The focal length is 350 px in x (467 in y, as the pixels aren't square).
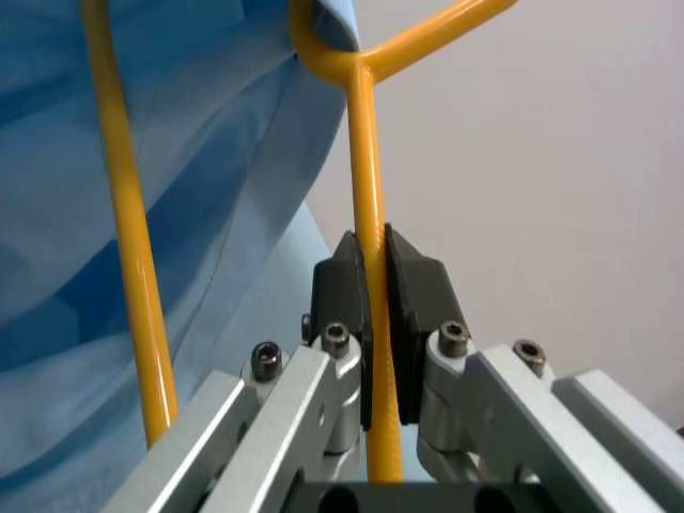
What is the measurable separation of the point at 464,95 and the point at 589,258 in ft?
0.903

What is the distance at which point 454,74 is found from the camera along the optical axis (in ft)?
1.810

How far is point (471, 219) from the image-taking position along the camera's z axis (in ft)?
1.836

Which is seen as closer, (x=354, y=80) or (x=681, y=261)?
(x=354, y=80)

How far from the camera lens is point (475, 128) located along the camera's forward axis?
552 millimetres

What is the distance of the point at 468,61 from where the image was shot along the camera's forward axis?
0.547 metres

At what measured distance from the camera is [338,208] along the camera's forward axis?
0.584m

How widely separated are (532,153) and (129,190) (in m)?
0.571

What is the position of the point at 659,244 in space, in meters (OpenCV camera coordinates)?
(0.496, -0.016, 0.529)

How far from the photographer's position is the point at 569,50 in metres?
0.522

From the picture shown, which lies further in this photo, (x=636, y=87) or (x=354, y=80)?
(x=636, y=87)

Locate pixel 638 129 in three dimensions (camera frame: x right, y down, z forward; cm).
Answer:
(45.4, -14.6, 51.9)

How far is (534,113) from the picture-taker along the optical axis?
53.8cm

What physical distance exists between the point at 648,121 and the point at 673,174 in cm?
7.3

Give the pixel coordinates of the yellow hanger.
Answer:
[367,160]

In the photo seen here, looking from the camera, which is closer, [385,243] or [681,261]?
[385,243]

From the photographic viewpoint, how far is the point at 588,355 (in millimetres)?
549

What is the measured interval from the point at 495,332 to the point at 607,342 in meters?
0.174
